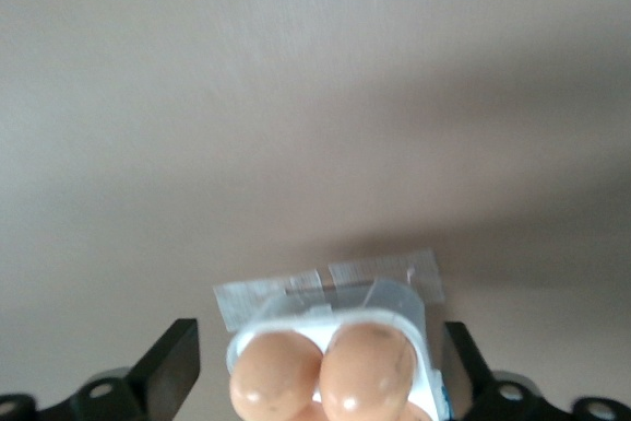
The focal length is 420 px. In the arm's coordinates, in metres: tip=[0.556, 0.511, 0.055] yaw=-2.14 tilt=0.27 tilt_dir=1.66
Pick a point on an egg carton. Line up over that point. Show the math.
Egg carton: at (311, 313)
Where the gripper would land: (355, 258)
Error right in the picture ~ -0.017 m
Error up in the picture ~ -0.018 m
Picture right, in the arm's axes = (cos(yaw), sin(yaw)) = (cos(-2.14), sin(-2.14)) = (-0.539, -0.842)
Picture up, in the arm's axes = (-sin(yaw), cos(yaw)) = (0.842, -0.539)
Move = error right * picture right + error up * picture up = -0.017 * (-0.539, -0.842) + (-0.018) * (0.842, -0.539) = (-0.006, 0.024) m
New position = tip + move = (0.556, 0.511) + (-0.006, 0.024) = (0.550, 0.535) m
Length of the move = sqrt((-0.006)**2 + 0.024**2) = 0.025 m
Lined up to begin with (within 0.02 m)? 0.025 >= 0.02, so no
